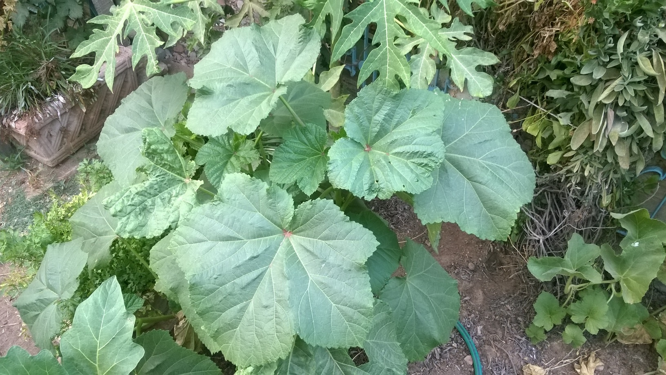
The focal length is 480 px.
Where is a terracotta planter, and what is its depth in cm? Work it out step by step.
Pixel: (74, 119)
Edge pixels: (27, 153), (134, 73)
Apparent span = √((134 − 27)² + (153 − 73)²) = 134 px
Real span ≈ 42.0 cm
Depth = focal length × real span / apparent span = 480 × 42.0 / 134 = 150.4 cm
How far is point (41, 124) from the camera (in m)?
1.40
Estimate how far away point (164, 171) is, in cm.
69.4
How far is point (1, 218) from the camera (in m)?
1.42
